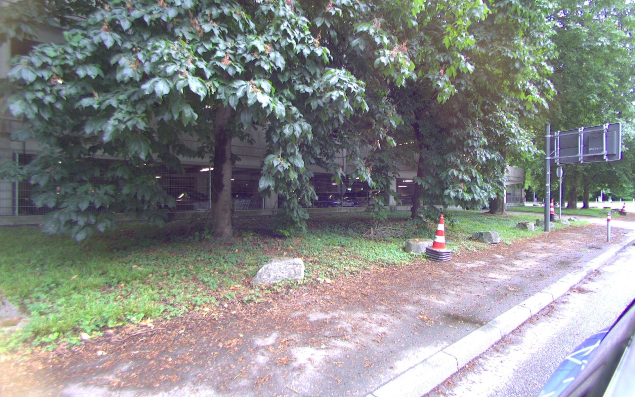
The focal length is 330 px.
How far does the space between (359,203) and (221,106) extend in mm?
13791

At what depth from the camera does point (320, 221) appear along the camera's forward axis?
11.8 meters

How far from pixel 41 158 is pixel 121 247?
6.33 feet

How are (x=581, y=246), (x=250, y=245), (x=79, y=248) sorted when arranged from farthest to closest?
(x=581, y=246) > (x=250, y=245) > (x=79, y=248)

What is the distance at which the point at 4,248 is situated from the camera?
17.5 feet

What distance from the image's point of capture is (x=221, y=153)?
7.06 m

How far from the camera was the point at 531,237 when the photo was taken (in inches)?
428

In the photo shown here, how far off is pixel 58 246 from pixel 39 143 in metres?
2.31

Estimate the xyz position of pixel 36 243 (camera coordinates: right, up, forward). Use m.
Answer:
(-4.86, -0.82, 5.77)

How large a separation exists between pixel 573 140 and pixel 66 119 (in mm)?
16080

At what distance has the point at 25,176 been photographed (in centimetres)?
439

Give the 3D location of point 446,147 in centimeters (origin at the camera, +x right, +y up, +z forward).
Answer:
(385, 131, 946)

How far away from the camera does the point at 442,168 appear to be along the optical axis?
28.7 ft

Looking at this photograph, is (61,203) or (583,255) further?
(583,255)

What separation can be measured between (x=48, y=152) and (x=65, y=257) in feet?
5.08

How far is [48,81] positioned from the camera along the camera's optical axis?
3397mm

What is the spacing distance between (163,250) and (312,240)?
314cm

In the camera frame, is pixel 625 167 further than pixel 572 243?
Yes

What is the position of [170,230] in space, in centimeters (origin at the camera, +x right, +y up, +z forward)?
(-315, -76, 723)

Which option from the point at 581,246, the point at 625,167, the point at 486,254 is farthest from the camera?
the point at 625,167

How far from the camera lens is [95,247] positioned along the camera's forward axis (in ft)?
18.5

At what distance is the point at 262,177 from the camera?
369 cm

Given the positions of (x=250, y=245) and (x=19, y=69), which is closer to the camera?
(x=19, y=69)
